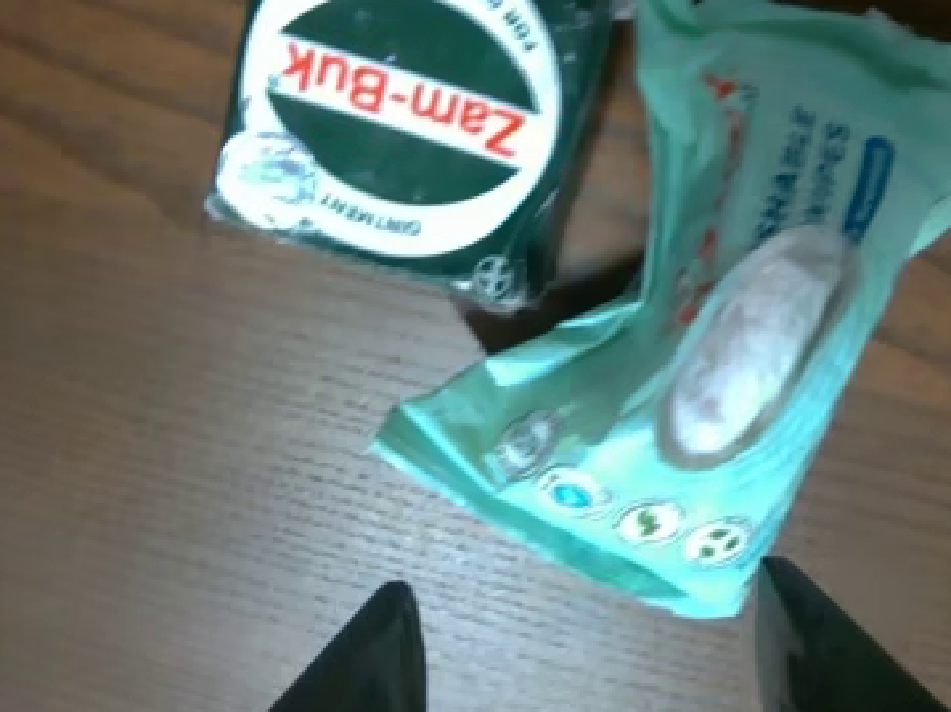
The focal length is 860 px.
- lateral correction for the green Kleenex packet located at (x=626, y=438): right
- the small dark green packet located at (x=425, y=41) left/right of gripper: left
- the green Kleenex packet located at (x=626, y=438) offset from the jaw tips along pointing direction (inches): 2.0
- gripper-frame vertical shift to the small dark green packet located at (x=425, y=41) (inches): 2.2 up
